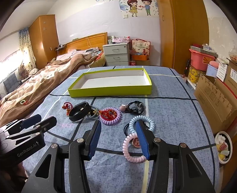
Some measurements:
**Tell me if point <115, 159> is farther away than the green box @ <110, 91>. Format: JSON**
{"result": false}

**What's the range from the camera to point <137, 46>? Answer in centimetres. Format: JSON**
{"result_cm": 144.1}

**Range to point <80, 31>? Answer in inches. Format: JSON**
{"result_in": 61.0}

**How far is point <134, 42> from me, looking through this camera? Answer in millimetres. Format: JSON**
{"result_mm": 1416}

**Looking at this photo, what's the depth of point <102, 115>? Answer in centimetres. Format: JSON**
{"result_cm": 20.9}

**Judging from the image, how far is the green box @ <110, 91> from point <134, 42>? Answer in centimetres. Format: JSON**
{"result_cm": 156.5}

